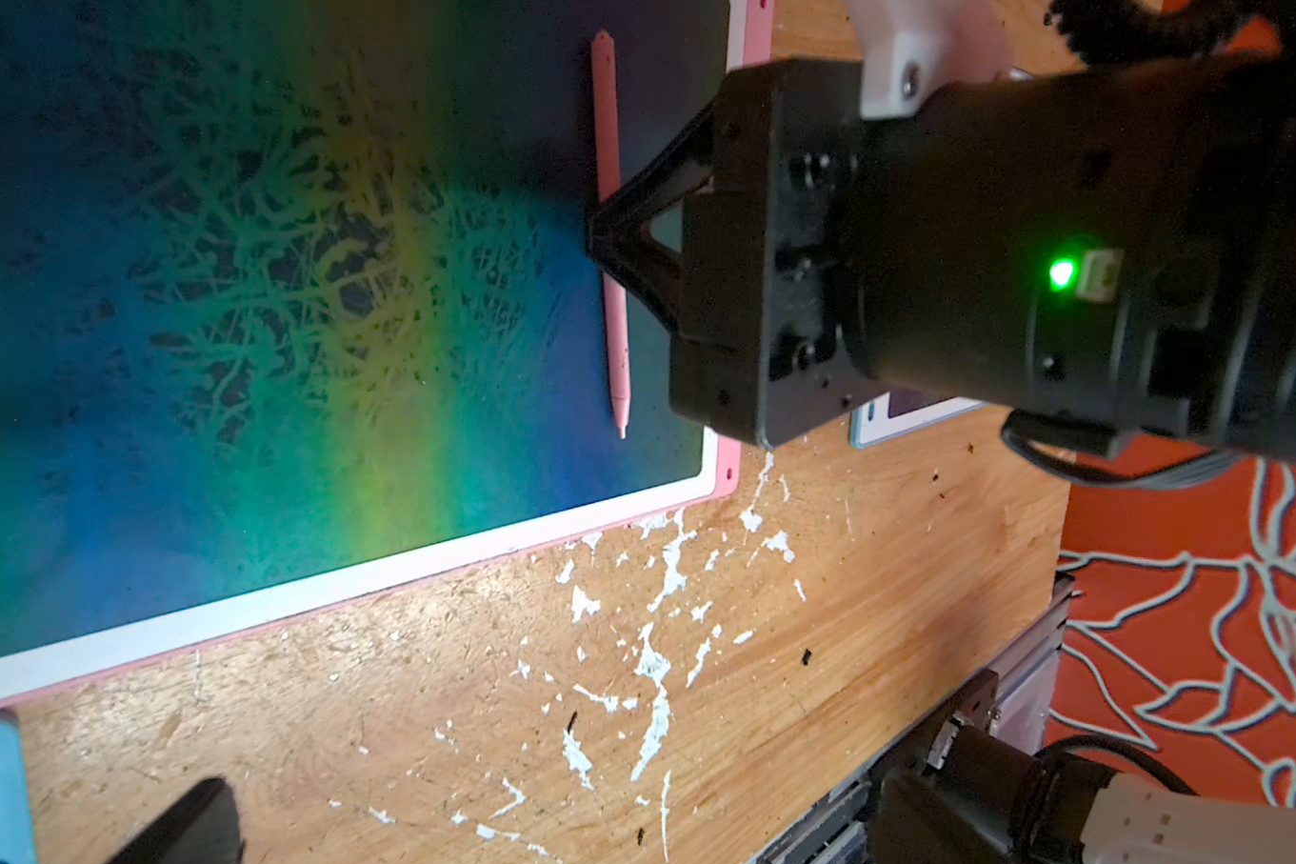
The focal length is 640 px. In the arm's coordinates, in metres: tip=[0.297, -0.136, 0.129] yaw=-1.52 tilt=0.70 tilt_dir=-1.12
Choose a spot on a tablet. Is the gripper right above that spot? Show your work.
Tablet: at (129, 291)
Going straight down, the gripper lands at: (319, 576)
Error right in the image ≈ -0.036 m
Error up in the image ≈ 0.073 m
Image right, in the arm's axes = (cos(yaw), sin(yaw)) = (cos(-1.52), sin(-1.52)) = (0.051, -0.999)
Image up, in the arm's axes = (-sin(yaw), cos(yaw)) = (0.999, 0.051)
Move = error right × image right + error up × image up = -0.036 × (0.051, -0.999) + 0.073 × (0.999, 0.051) = (0.071, 0.040) m
New position = tip + move = (0.297, -0.136) + (0.071, 0.040) = (0.368, -0.096) m
Distance to move = √(0.071² + 0.040²) = 0.081 m
Lined up (within 0.02 m)? 0.081 ≥ 0.02, so no
